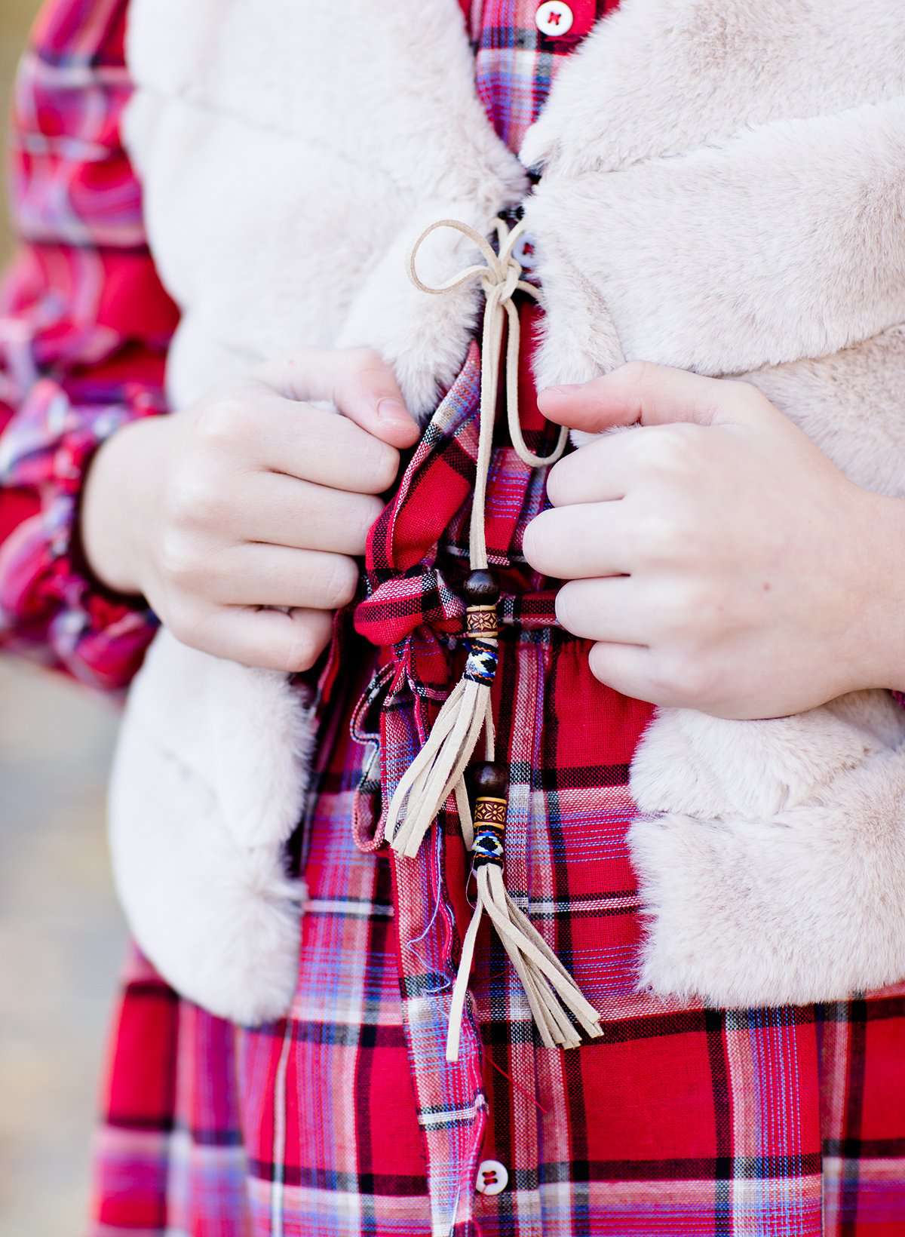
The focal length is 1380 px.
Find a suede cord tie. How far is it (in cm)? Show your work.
Position in the image: (479, 683)
Opposite edges: (454, 1060), (466, 225)
Span in the image = √((466 − 454)² + (1060 − 225)²) = 835 px
Actual span ≈ 20.0 cm
Depth = focal length × actual span ÷ span in the image = 1380 × 20.0 ÷ 835 = 33.1 cm
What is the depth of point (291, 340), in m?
0.37
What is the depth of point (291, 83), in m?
0.36
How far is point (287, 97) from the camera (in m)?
0.36
